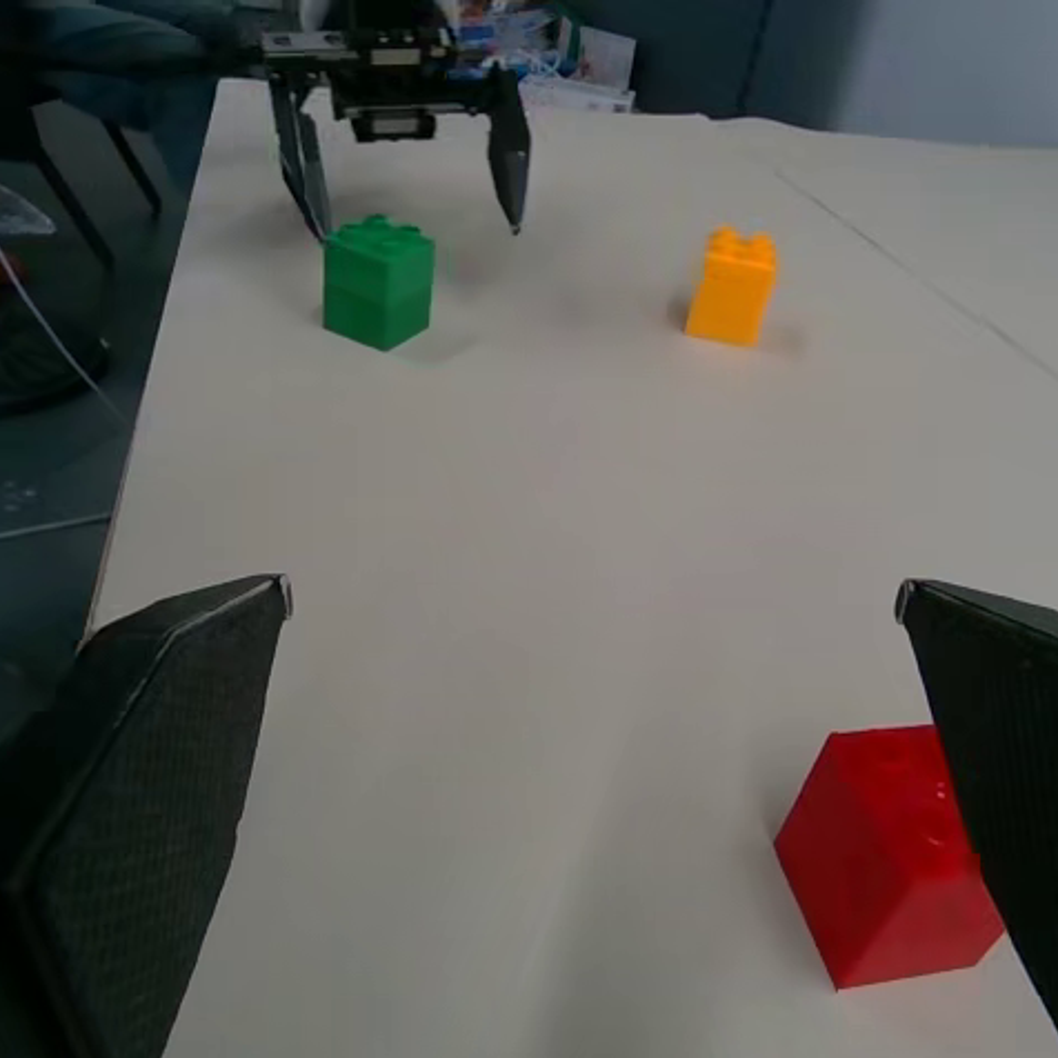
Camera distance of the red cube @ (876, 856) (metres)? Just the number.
0.149
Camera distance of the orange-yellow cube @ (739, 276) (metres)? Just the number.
0.364
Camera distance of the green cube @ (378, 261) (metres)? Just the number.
0.318
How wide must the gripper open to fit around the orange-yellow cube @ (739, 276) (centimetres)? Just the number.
2.9
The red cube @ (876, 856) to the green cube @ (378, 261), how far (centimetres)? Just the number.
25.5
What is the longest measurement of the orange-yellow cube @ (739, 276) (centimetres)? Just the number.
4.5
